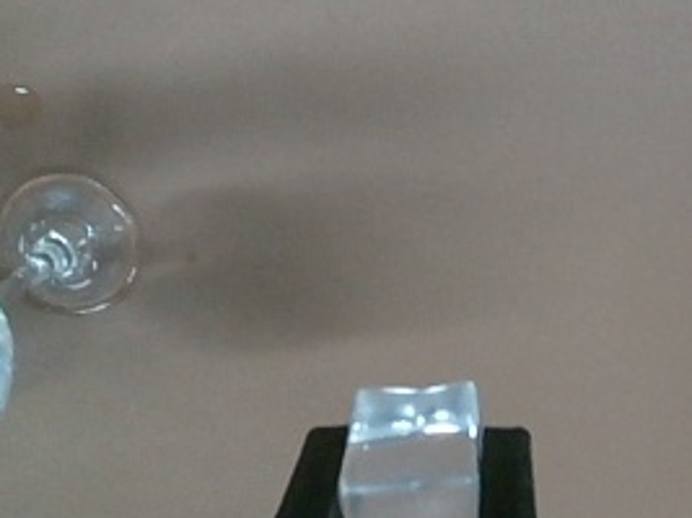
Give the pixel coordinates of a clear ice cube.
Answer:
[415, 446]

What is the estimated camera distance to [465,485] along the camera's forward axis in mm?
147

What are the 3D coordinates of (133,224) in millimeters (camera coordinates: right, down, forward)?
(-98, -18, 488)

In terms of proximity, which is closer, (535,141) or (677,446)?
(535,141)

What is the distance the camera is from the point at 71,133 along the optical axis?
0.48 metres

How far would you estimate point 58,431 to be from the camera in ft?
1.76

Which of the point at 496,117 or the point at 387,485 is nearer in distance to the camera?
the point at 387,485

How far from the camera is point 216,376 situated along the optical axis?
0.51 meters

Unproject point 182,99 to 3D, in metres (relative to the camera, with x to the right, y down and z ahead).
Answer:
(-0.073, -0.073, 0.463)

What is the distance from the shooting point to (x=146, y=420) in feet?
1.72

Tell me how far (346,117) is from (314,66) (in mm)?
27

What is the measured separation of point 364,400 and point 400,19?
0.942 ft

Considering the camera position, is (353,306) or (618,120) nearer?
(618,120)

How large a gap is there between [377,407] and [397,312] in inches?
12.16

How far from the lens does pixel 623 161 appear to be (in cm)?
43.4

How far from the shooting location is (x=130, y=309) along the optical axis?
50.5 centimetres

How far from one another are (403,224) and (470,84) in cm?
7.2

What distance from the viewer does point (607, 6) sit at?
1.352 feet
